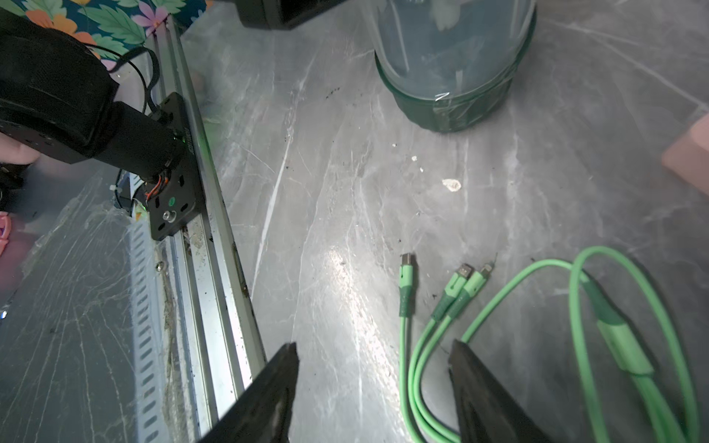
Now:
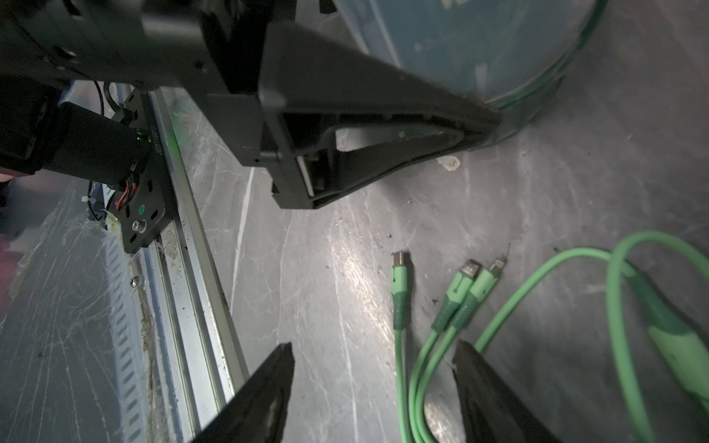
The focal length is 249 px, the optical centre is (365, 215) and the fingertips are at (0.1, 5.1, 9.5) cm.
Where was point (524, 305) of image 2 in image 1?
[506, 302]
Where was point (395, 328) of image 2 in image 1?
[400, 316]
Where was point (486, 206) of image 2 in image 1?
[479, 222]
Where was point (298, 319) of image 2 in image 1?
[314, 307]
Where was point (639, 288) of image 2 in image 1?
[591, 291]
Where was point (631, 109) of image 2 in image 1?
[592, 156]
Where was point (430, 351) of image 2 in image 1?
[428, 335]
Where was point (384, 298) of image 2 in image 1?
[392, 291]
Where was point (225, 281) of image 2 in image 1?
[247, 270]
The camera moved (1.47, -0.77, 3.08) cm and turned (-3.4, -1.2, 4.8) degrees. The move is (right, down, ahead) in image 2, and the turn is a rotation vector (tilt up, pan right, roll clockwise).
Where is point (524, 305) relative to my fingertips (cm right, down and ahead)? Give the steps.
Same point in image 1: (506, 302)
Lens distortion: small
Without the rotation = (506, 302) rotated by (3.4, 1.2, -4.8) degrees = (517, 275)
Shift in y = 275 - 305 = -30 px
Pixels from centre = 275 - 215 = 60 px
Depth = (focal length × move down - pixels from centre × move ahead) / shift = (249 × (-0.77) - 60 × 3.08) / (-30) = (-191.73 - 184.8) / (-30) = -376.53 / (-30) = 12.6 cm
Right of the camera ≈ 8.0 cm
Down from the camera ≈ 4.3 cm
From the fingertips = (right, down, depth) - fingertips = (8.0, 4.3, 12.6) - (0.1, 5.1, 9.5) = (7.9, -0.8, 3.1) cm
Between the fingers? no
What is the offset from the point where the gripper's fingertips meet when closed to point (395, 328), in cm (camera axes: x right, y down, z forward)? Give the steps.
Same point in image 1: (400, 316)
Lens distortion: small
Without the rotation = (400, 316) rotated by (3.4, 1.2, -4.8) degrees = (412, 296)
Shift in y = 296 - 328 = -32 px
Pixels from centre = 296 - 215 = 81 px
Depth = (focal length × move down - pixels from centre × move ahead) / shift = (249 × (-0.77) - 81 × 3.08) / (-32) = (-191.73 - 249.48) / (-32) = -441.21 / (-32) = 13.8 cm
Right of the camera ≈ 1.7 cm
Down from the camera ≈ 5.9 cm
From the fingertips = (right, down, depth) - fingertips = (1.7, 5.9, 13.8) - (0.1, 5.1, 9.5) = (1.6, 0.8, 4.3) cm
Between the fingers? no
